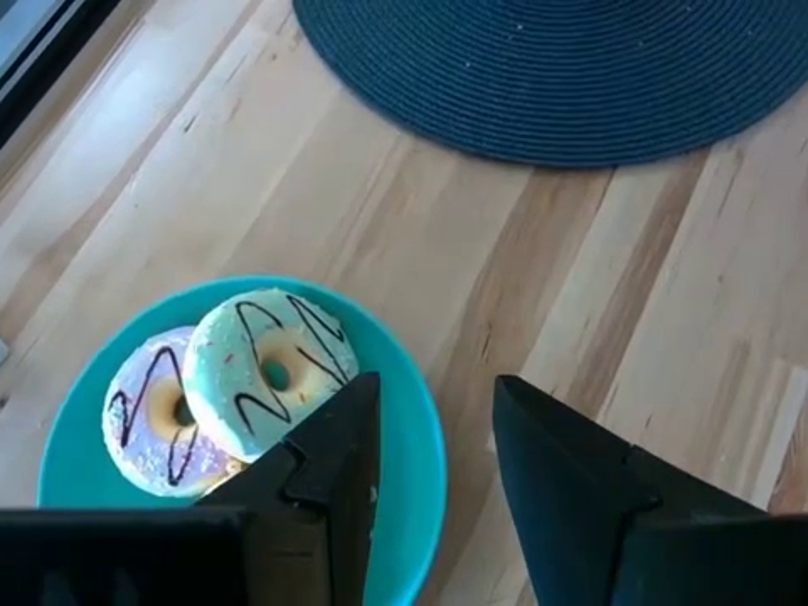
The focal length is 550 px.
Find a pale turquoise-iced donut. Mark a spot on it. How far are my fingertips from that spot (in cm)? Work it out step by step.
Where the fingertips would meet: pixel (447, 404), depth ≈ 11.0 cm
Pale turquoise-iced donut: pixel (268, 354), depth ≈ 25.5 cm
Ahead = object depth − fingertip depth = 25.5 − 11.0 = 14.5 cm
Right of the fingertips ≈ -7.0 cm
Down from the fingertips ≈ 0.2 cm
Straight-line distance = √(ahead² + right² + down²) = √(14.5² + (-7.0)² + 0.2²) = 16.1 cm
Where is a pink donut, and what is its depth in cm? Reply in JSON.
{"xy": [170, 462], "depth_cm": 25.4}
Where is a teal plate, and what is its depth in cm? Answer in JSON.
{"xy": [81, 482], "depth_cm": 26.8}
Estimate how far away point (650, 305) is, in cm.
29.5
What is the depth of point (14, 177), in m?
0.35
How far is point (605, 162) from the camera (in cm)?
32.0
